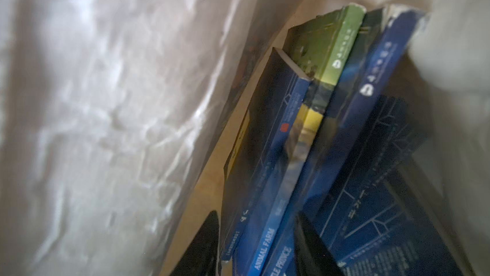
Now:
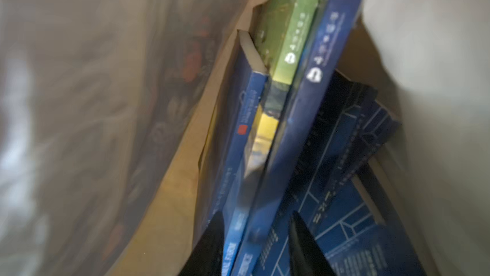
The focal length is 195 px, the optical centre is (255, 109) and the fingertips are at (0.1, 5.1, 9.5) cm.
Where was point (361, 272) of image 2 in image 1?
[392, 266]
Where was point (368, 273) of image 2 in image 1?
[400, 266]
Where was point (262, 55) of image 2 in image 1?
[303, 66]
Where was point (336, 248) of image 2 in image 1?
[367, 244]
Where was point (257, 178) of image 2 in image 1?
[300, 167]
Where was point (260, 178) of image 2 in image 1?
[303, 166]
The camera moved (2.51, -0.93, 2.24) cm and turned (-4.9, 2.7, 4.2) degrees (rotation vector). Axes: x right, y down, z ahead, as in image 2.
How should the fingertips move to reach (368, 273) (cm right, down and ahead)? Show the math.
Match in image 1: (400, 266)
Lens distortion: small
Corrected for the turn = (400, 266) rotated by (4.9, -2.7, -4.2) degrees = (388, 226)
Shift in y = 226 - 273 = -47 px
Pixels from centre = 226 - 109 = 117 px
Depth = (focal length * move down - pixels from centre * move ahead) / shift = (195 * (-0.93) - 117 * 2.24) / (-47) = (-181.35 - 262.08) / (-47) = -443.43 / (-47) = 9.4 cm
Right of the camera ≈ 5.5 cm
Down from the camera ≈ 7.4 cm
Offset = (right, down, depth) - fingertips = (5.5, 7.4, 9.4) - (0.1, 5.1, 9.5) = (5.4, 2.3, -0.1) cm
Would closing now pinch that exact spot? no
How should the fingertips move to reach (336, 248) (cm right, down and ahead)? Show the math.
Match in image 1: (367, 244)
Lens distortion: small
Corrected for the turn = (367, 244) rotated by (4.9, -2.7, -4.2) degrees = (358, 210)
Shift in y = 210 - 248 = -38 px
Pixels from centre = 210 - 109 = 101 px
Depth = (focal length * move down - pixels from centre * move ahead) / shift = (195 * (-0.93) - 101 * 2.24) / (-38) = (-181.35 - 226.24) / (-38) = -407.59 / (-38) = 10.7 cm
Right of the camera ≈ 4.4 cm
Down from the camera ≈ 7.1 cm
Offset = (right, down, depth) - fingertips = (4.4, 7.1, 10.7) - (0.1, 5.1, 9.5) = (4.3, 2.0, 1.2) cm
Would closing now pinch that exact spot? no
